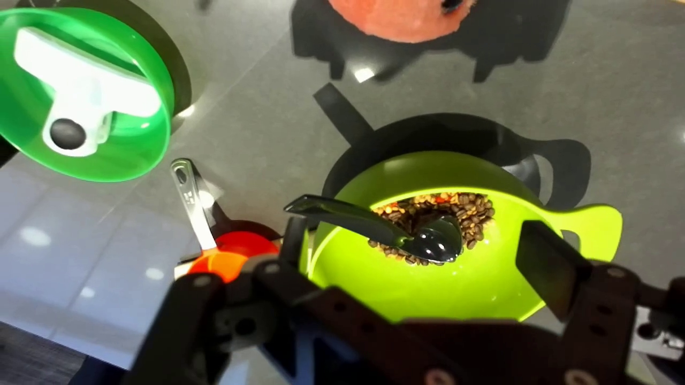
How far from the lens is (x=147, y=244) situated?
0.400 meters

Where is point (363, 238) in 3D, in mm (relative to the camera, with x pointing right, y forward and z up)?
(19, 371, -44)

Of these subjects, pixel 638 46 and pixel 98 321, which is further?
pixel 98 321

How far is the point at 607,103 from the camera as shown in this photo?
0.294 metres

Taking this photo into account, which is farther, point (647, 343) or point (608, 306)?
point (647, 343)

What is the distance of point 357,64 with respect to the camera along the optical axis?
10.89 inches

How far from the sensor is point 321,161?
33.3cm

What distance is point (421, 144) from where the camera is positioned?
32.1 centimetres

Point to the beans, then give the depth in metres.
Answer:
(475, 213), 0.341 metres

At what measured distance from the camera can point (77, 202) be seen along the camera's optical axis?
1.191ft

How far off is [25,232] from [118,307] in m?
0.138

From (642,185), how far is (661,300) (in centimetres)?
29.3

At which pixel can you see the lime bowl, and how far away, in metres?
[461, 297], 0.362 metres

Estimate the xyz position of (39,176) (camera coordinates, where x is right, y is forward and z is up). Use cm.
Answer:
(-26.4, 34.2, 1.4)

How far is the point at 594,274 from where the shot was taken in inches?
4.55

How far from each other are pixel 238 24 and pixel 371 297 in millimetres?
260

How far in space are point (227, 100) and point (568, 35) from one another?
0.242 metres

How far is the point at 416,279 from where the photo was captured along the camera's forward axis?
38.2 cm

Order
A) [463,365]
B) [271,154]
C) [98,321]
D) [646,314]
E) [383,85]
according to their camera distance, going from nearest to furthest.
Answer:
[463,365] → [646,314] → [383,85] → [271,154] → [98,321]
